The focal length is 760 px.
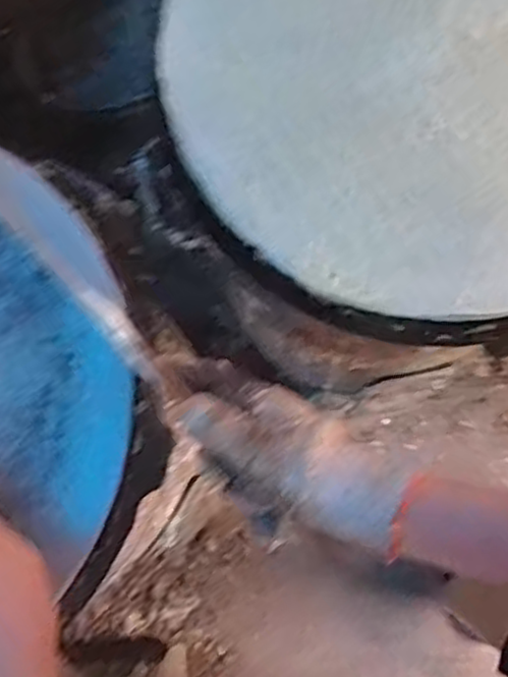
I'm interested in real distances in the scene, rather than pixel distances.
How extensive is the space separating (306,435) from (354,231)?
0.152 m

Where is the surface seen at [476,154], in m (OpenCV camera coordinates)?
(0.149, -0.123, 0.498)

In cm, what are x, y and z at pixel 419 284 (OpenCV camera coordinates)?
(10.8, -3.5, 48.7)

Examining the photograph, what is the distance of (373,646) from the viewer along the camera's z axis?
1243 mm

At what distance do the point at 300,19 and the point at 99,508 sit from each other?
1.157 ft

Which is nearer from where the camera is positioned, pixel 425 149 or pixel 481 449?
pixel 425 149

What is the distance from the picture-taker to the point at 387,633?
4.052ft

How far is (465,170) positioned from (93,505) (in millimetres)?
321

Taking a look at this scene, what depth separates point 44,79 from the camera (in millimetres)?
1137

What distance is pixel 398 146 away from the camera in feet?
1.628

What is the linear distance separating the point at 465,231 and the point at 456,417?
86.5cm

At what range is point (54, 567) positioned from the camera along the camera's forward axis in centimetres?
46.0

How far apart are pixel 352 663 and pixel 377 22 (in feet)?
3.409

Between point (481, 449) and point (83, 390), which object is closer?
point (83, 390)

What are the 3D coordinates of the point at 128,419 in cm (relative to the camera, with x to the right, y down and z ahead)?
(-7.8, 5.0, 47.9)

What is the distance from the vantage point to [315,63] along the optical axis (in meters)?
0.515

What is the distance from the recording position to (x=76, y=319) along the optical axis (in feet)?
1.589

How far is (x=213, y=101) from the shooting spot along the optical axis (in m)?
0.505

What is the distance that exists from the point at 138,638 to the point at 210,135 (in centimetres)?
97.8

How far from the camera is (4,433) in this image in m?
0.477
